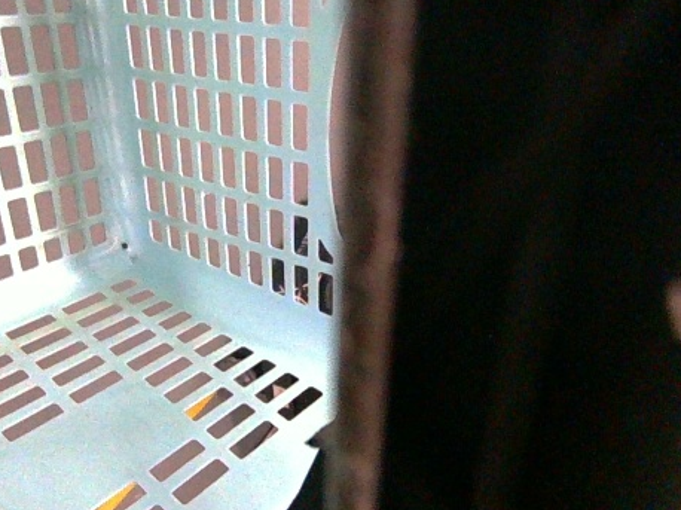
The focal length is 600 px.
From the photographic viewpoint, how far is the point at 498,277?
8.9 cm

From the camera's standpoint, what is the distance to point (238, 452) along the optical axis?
0.805 ft

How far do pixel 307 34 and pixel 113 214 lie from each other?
0.162 metres

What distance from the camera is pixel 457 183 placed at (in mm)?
88

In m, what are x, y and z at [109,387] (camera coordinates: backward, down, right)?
(-0.270, 0.060, -0.105)

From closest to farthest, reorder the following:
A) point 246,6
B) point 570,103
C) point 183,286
point 570,103
point 246,6
point 183,286

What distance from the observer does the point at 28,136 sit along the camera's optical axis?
0.939 ft

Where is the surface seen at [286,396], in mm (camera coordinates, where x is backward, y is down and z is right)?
(-272, 64, -25)

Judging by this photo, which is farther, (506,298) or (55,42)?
(55,42)

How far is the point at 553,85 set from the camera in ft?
0.276

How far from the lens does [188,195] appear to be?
0.305m

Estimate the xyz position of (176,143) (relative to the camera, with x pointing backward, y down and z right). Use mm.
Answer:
(-299, -56, -83)

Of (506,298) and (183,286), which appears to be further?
(183,286)

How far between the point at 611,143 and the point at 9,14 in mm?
271

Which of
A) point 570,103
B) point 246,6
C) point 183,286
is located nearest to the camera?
point 570,103

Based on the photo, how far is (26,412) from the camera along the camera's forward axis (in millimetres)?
254

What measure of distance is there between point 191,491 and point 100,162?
181 millimetres

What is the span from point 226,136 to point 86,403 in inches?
5.30

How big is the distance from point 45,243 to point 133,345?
0.074 metres

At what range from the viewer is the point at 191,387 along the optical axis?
27.4 cm

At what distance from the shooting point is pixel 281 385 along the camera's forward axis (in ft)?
0.940

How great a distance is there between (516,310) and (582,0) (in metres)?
0.045

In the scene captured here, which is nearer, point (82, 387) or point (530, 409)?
point (530, 409)
